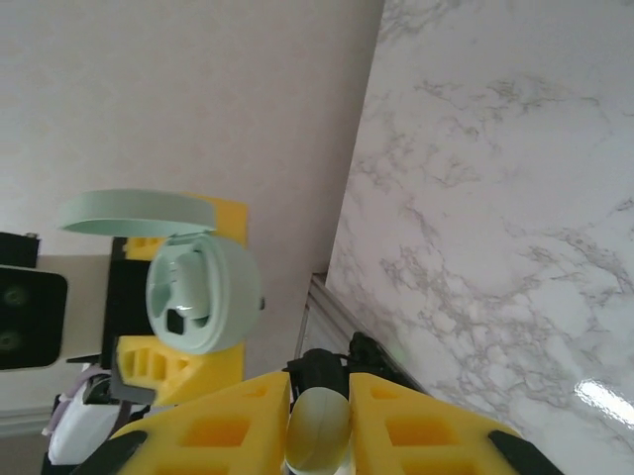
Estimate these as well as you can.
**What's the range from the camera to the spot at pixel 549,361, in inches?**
roughly 14 inches

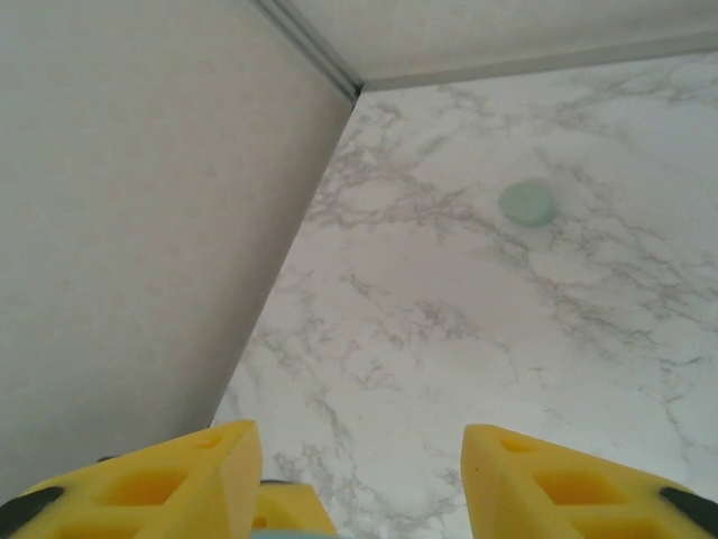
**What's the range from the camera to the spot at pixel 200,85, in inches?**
roughly 26 inches

